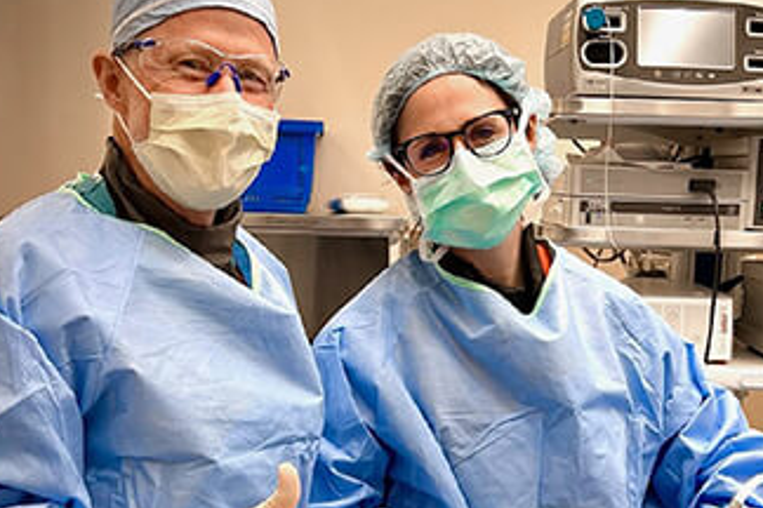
In this picture, how far from the camera is the black cable near (717, 257)? A rough figure will do. -> 2.7 meters
